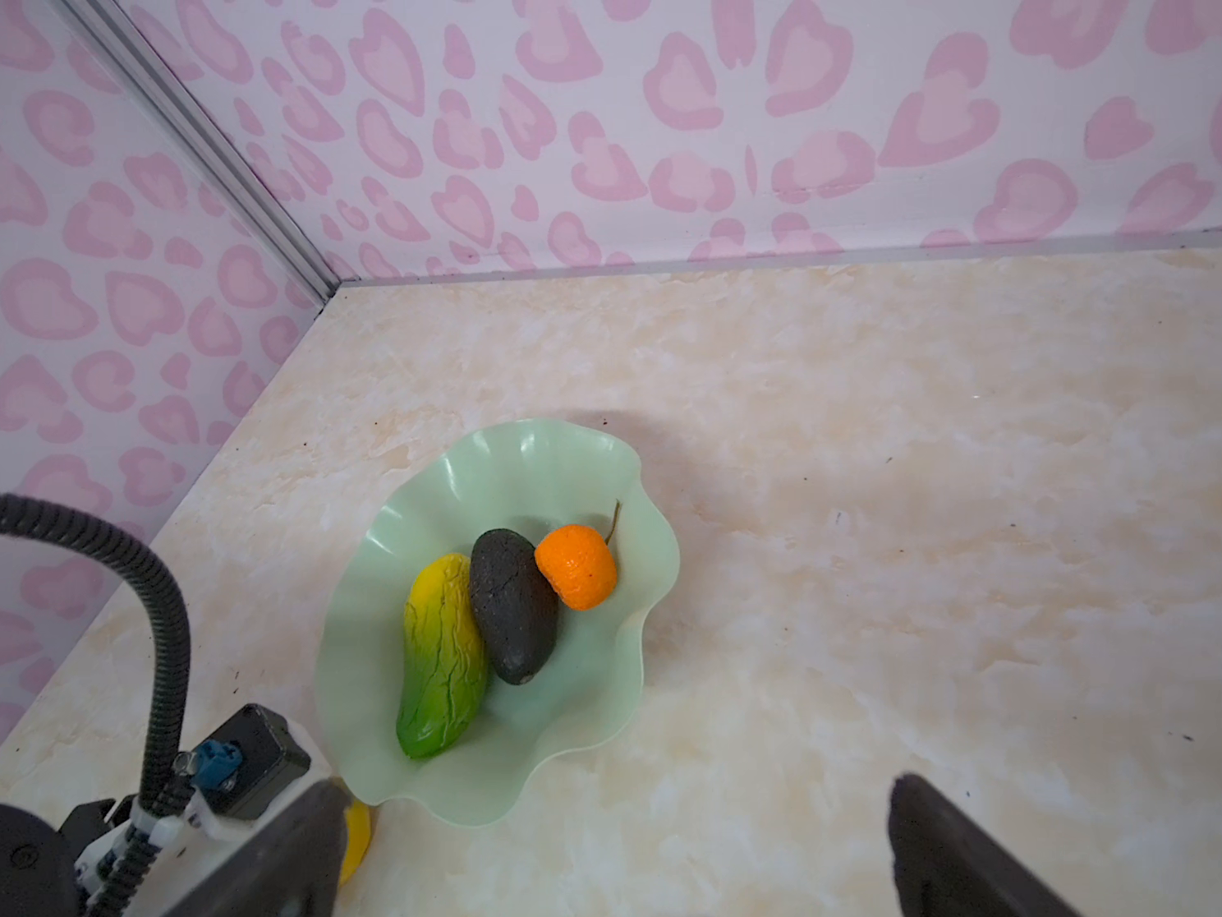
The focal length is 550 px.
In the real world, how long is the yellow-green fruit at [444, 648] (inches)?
Around 4.5 inches
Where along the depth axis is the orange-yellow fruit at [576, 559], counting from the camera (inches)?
Around 12.6 inches
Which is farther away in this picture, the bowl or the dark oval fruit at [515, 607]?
The bowl
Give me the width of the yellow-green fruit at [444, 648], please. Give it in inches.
Around 1.8 inches
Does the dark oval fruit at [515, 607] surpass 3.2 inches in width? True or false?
False
